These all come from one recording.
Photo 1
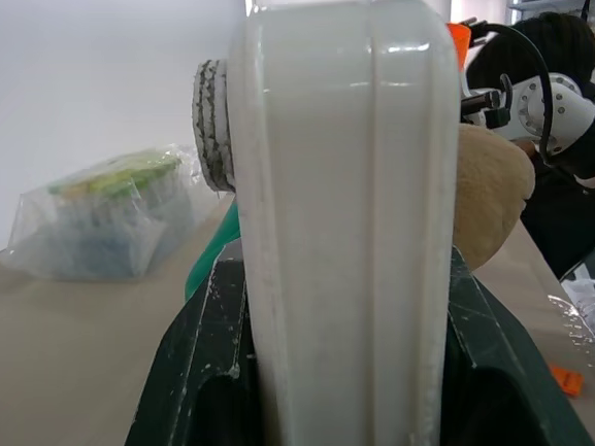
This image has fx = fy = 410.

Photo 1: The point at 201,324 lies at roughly 6.3 centimeters from the camera.
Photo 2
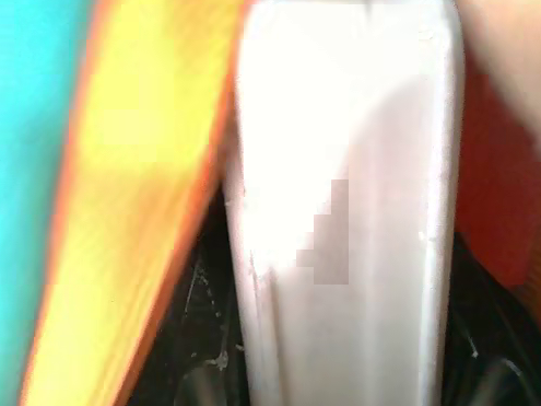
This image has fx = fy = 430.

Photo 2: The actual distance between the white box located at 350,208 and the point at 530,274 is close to 3.5 centimeters.
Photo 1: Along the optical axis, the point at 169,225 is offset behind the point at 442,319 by 51.0 centimeters.
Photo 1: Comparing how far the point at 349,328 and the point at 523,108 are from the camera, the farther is the point at 523,108.
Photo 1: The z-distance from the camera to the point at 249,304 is 6.1 centimeters.
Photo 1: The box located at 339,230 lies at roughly 5.7 centimeters from the camera.
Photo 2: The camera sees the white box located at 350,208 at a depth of 5.8 centimeters.
